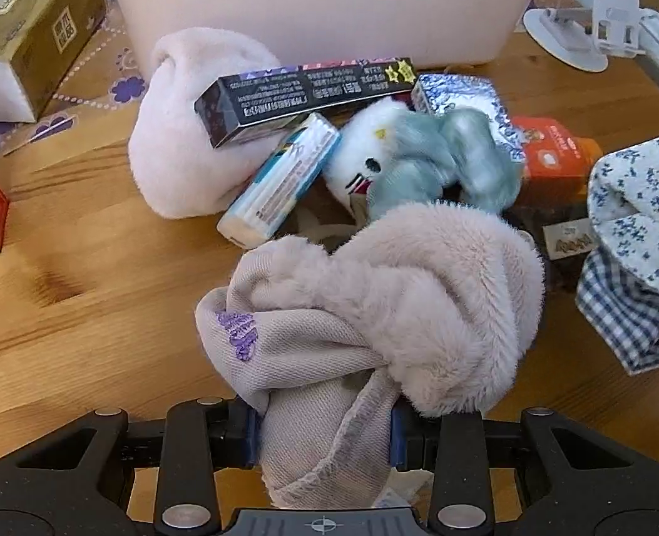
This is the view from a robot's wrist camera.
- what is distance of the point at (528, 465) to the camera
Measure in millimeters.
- 83 mm.
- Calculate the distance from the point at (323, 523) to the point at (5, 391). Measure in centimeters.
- 21.6 cm.
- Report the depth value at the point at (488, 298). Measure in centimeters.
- 9.9 cm.
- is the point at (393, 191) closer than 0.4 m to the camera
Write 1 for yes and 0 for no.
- 1
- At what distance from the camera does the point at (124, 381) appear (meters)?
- 0.210 m.
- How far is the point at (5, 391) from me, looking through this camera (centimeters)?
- 19.7 cm.
